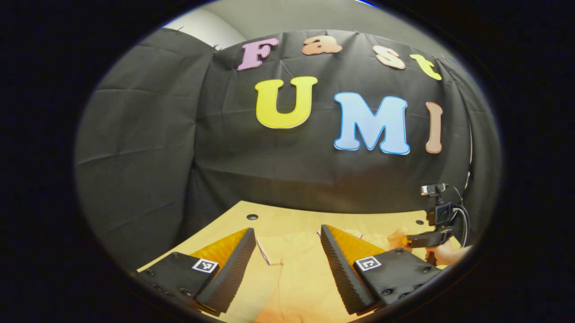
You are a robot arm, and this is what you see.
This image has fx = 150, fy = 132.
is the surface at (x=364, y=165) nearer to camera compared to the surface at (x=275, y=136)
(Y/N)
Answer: Y
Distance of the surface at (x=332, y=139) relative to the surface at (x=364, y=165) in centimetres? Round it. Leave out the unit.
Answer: 21
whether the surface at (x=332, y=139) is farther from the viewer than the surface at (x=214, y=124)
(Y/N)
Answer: N
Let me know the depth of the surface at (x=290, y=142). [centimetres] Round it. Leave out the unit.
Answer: 70
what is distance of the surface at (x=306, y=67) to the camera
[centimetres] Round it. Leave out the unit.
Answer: 65
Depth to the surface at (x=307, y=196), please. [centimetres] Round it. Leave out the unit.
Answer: 71
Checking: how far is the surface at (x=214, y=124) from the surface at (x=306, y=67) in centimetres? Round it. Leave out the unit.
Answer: 70
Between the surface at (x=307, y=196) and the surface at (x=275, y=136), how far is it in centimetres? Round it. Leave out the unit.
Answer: 38
